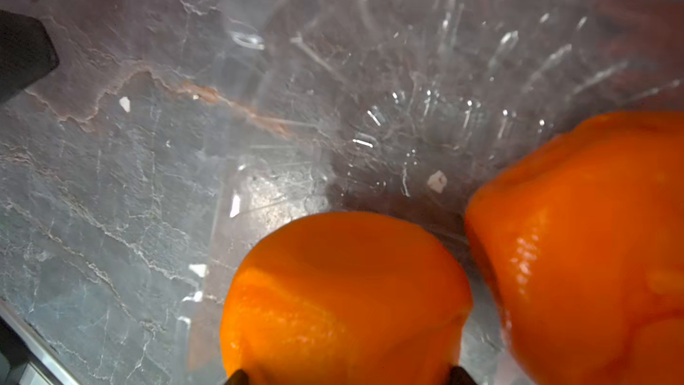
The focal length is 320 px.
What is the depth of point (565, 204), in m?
0.07
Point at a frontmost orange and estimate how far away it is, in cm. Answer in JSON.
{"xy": [316, 359], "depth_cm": 7.7}
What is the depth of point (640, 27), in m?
0.10
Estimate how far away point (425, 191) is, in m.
0.12
